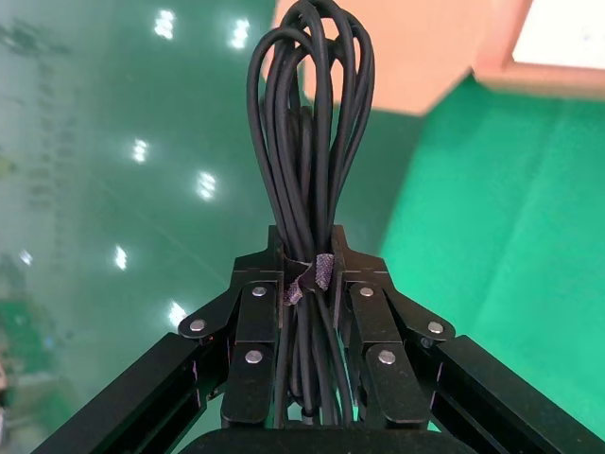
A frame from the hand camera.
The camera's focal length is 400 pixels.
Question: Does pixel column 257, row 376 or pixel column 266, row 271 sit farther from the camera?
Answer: pixel column 266, row 271

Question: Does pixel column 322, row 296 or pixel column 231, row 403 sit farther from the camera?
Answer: pixel column 322, row 296

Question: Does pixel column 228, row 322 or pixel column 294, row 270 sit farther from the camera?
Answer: pixel column 294, row 270

